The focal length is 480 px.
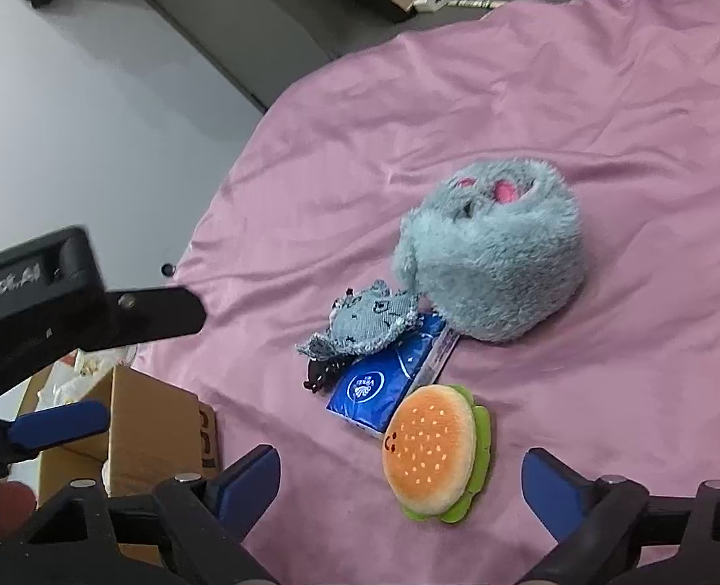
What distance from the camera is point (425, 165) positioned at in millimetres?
348

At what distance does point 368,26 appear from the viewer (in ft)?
2.124

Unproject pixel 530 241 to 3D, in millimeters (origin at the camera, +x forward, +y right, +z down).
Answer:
(193, 71, -22)

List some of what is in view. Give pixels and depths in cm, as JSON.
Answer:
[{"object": "cardboard box", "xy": [152, 422], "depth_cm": 29.8}, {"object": "blue tissue pack", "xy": [385, 383], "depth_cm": 24.1}, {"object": "burger plush", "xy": [437, 451], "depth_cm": 19.3}, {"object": "fluffy grey plush", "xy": [492, 260], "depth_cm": 19.8}]

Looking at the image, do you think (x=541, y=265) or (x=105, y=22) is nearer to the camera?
(x=541, y=265)

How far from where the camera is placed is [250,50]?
1.350 meters

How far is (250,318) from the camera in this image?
39.0 cm

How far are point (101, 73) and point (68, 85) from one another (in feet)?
0.368

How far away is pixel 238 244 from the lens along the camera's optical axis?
465mm

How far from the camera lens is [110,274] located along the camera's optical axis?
1319 mm

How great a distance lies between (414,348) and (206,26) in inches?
57.94

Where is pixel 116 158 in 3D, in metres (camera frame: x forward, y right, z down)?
(1.292, -0.737, -0.416)

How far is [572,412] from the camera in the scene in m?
0.188

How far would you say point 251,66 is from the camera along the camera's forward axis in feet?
4.673

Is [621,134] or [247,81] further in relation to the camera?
[247,81]

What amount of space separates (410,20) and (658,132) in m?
0.502

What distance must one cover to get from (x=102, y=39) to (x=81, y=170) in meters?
0.421

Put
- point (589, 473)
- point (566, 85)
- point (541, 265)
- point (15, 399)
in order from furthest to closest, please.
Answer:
point (15, 399), point (566, 85), point (541, 265), point (589, 473)
